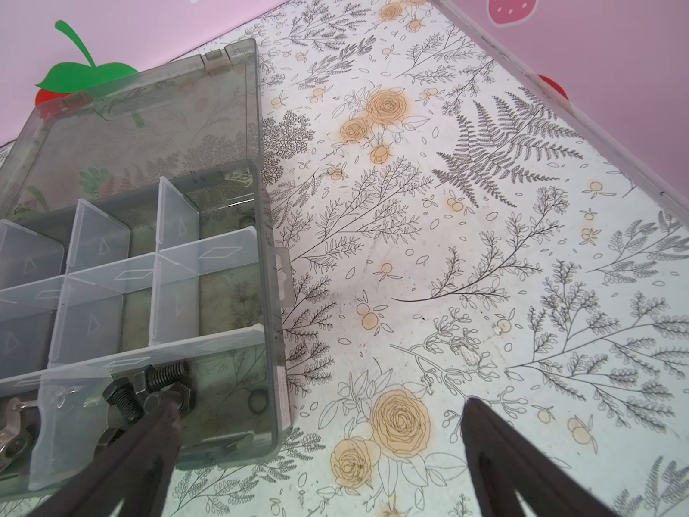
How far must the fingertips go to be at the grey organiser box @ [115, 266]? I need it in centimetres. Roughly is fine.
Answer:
Something like 20cm.
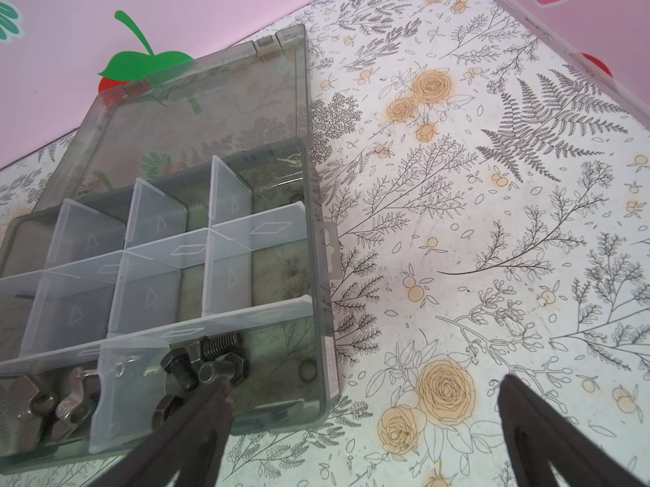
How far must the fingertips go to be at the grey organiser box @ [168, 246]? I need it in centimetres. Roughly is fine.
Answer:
Something like 20cm.
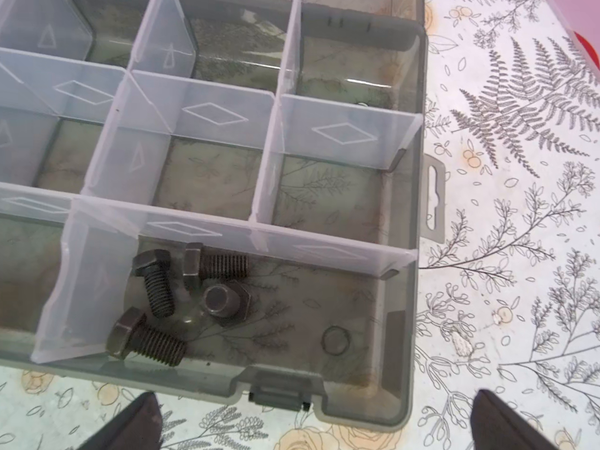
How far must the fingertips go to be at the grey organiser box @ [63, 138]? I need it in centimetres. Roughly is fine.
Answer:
Something like 22cm.
